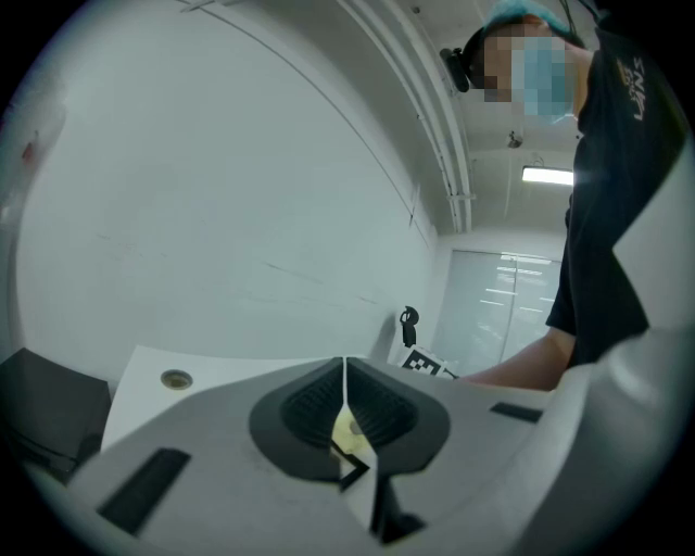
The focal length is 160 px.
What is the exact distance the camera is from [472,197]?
167.2 cm

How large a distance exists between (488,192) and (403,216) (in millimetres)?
2405

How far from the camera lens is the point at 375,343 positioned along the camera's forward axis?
1463 mm

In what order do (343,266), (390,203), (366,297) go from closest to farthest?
(343,266)
(366,297)
(390,203)

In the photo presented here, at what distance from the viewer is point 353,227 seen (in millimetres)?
1054

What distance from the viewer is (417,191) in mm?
1829

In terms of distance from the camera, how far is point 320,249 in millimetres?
880

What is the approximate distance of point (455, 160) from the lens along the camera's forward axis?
1409 millimetres

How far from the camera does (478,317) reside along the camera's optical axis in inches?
80.72

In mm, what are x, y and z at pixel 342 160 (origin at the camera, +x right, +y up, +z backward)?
(-32, 745, -903)

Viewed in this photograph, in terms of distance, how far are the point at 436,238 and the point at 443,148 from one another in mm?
1637

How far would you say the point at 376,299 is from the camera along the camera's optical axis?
136.6cm

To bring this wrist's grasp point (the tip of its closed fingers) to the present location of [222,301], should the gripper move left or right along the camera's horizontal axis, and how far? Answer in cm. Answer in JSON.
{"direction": "left", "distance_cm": 50.0}

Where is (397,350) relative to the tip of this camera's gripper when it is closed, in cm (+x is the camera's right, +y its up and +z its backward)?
(63.1, -86.9, -182.9)

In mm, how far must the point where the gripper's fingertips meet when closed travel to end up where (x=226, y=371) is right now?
407

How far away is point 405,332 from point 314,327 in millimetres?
941

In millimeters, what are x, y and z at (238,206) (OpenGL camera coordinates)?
(-433, 283, -549)

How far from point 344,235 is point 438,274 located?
2.204 meters

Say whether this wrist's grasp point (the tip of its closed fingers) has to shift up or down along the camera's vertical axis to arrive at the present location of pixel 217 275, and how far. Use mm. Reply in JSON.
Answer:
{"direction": "up", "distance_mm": 64}

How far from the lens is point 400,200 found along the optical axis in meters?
1.503

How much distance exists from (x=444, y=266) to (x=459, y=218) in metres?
0.822

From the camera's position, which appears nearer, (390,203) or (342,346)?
(342,346)

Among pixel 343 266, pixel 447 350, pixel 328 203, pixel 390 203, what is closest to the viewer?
pixel 328 203

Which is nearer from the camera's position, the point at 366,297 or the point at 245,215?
the point at 245,215

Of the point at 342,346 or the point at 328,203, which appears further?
the point at 342,346

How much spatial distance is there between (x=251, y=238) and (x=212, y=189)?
0.246 meters

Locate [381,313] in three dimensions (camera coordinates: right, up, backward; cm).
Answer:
(31.1, -32.5, -146.6)
